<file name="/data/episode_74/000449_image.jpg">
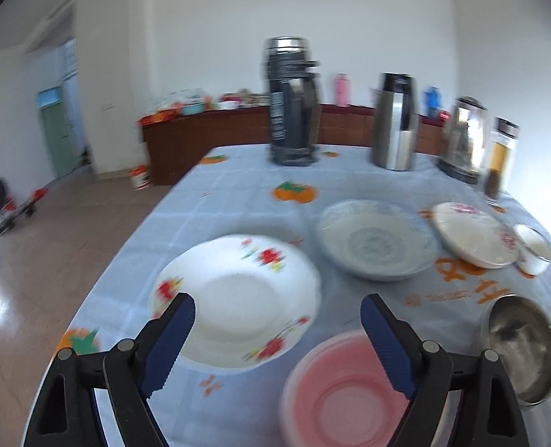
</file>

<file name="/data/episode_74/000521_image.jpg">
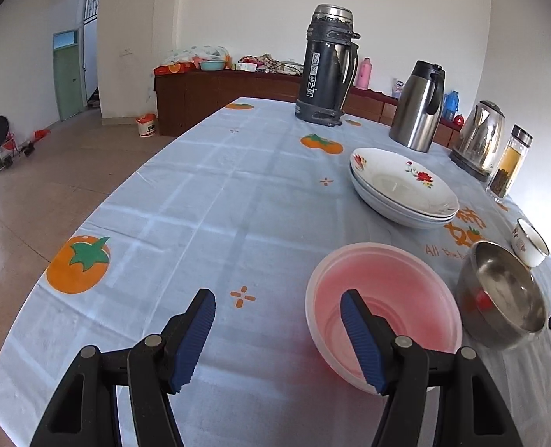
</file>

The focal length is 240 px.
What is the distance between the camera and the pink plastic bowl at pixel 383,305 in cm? About 18.3 centimeters
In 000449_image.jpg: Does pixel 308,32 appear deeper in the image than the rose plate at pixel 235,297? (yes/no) Yes
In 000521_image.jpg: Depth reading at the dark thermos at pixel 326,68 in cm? About 48.2 centimeters
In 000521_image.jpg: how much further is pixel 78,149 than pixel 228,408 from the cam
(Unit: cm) About 213.2 centimeters
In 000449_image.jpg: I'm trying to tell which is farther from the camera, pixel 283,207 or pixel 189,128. Pixel 189,128
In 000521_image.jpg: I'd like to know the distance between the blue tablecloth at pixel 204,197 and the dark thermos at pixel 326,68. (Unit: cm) About 45.0 centimeters
